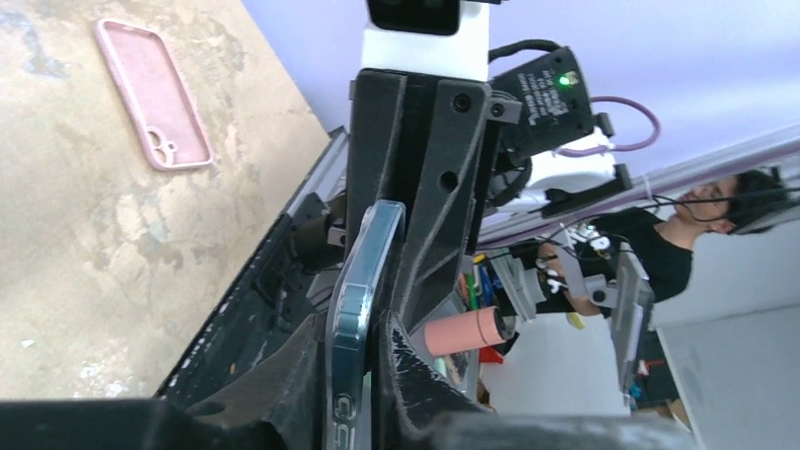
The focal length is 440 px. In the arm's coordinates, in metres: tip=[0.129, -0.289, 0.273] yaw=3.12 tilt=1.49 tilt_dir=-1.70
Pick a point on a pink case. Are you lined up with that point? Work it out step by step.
Pink case: at (138, 58)
Where the gripper would land if lowered vertically: (10, 422)
Error right in the image ≈ -0.036 m (measured in the arm's xy plane; from this camera angle, the point appears right of the landing spot)
Error up in the image ≈ 0.340 m
Image right, in the arm's axes = (cos(yaw), sin(yaw)) = (cos(3.12), sin(3.12)) = (-1.000, 0.022)
Image up, in the arm's axes = (-sin(yaw), cos(yaw)) = (-0.022, -1.000)
Move = error right * image right + error up * image up = -0.036 * (-1.000, 0.022) + 0.340 * (-0.022, -1.000) = (0.029, -0.341) m
Target = tip + move = (0.129, -0.289) + (0.029, -0.341) = (0.158, -0.630) m
Length of the move = sqrt(0.029^2 + (-0.341)^2) = 0.342 m
Lined up (within 0.02 m)? 0.342 >= 0.02, so no
